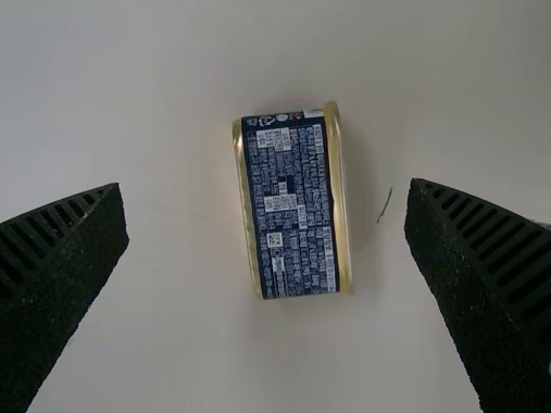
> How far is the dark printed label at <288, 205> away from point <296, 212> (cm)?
0.5
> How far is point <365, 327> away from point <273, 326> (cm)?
6.0
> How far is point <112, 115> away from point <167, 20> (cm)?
6.1
